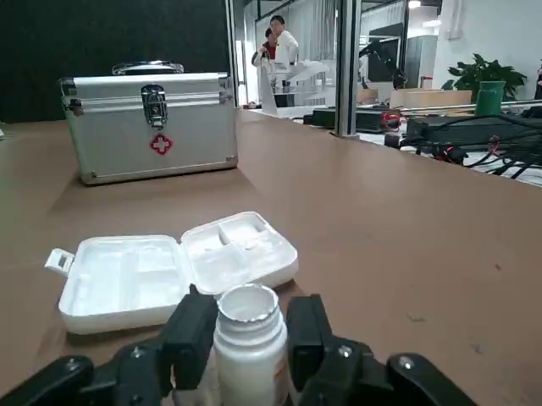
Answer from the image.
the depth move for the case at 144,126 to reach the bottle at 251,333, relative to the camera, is closer
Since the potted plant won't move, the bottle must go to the right in the image to meet it.
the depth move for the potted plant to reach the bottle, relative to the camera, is closer
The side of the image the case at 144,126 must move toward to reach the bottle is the right.
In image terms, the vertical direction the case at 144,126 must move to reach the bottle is down.
